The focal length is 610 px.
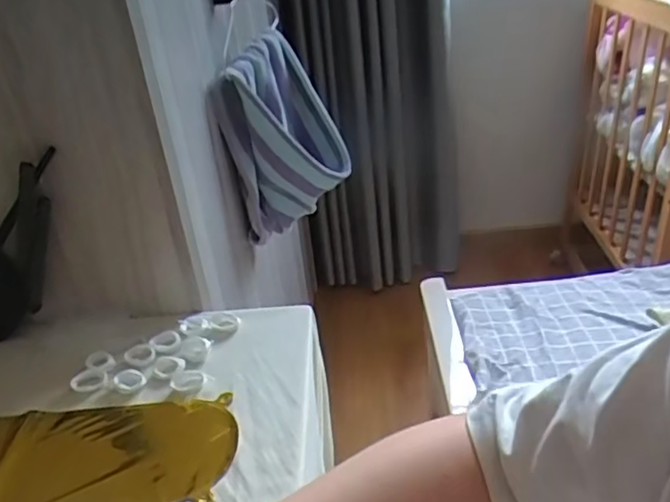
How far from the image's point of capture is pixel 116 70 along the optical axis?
563mm

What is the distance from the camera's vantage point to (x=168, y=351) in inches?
24.57

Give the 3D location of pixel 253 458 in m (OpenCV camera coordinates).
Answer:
(-0.065, 0.167, 0.493)

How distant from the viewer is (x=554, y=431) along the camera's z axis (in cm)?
32.2

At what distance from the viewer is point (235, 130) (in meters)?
0.864

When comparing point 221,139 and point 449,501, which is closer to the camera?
point 449,501

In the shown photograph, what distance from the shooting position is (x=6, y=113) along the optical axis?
58.2 cm

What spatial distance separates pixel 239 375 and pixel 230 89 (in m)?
0.422

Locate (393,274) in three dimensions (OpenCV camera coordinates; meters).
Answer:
(0.213, 0.086, 2.236)

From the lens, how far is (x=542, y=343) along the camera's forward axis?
1118 mm

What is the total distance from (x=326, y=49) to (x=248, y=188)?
0.794 m

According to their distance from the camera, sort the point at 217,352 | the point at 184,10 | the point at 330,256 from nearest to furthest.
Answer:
the point at 217,352 < the point at 184,10 < the point at 330,256

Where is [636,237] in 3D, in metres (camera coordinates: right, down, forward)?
(0.837, -0.038, 1.699)

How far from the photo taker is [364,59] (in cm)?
157.7

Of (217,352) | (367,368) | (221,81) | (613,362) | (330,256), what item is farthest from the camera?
(330,256)

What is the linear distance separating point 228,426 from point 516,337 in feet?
2.453

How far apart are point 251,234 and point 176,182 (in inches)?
13.87

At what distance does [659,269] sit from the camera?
4.321ft

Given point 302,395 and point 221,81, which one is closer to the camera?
point 302,395

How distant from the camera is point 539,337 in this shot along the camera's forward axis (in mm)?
1135

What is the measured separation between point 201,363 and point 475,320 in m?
0.708

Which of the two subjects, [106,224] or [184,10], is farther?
[184,10]

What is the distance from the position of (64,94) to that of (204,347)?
0.904 ft
